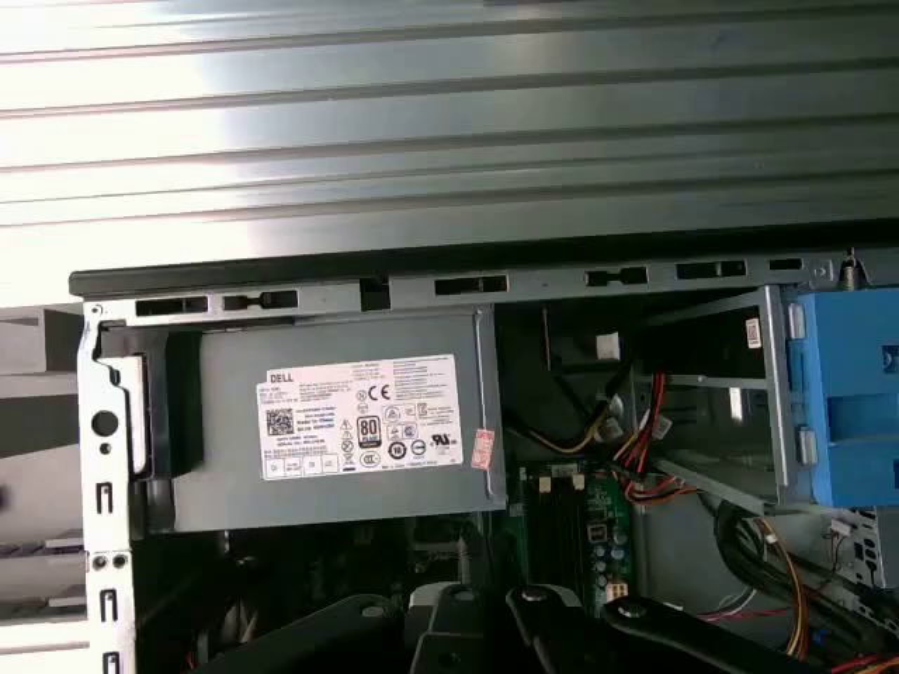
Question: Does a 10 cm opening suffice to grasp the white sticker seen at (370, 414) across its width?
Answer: yes

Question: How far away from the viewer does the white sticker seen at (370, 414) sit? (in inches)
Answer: 8.4 in

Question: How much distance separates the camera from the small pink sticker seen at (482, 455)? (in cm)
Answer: 21.5 cm

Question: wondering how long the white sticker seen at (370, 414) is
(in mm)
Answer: 77 mm

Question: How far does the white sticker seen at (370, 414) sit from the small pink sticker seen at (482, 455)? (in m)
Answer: 0.046 m

